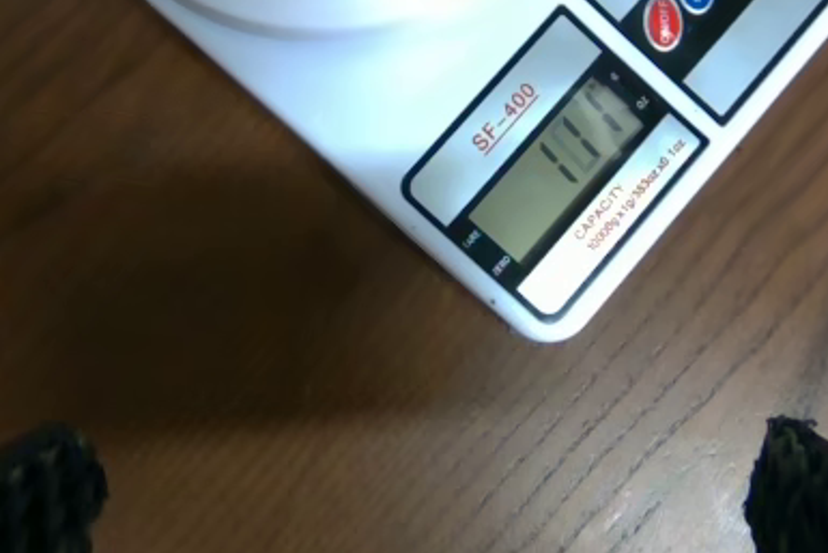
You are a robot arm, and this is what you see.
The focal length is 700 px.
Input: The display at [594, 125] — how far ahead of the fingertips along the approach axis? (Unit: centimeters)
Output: 10.9 centimeters forward.
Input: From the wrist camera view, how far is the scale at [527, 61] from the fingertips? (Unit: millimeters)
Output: Around 123 millimeters to the scale at [527, 61].
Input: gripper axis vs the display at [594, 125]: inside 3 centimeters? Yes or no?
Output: no
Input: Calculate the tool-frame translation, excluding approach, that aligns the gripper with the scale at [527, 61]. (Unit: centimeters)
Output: You'd move 2.6 centimeters right and 2.8 centimeters up.
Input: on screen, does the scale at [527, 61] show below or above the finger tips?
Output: The scale at [527, 61] appears above the finger tips in the shot.
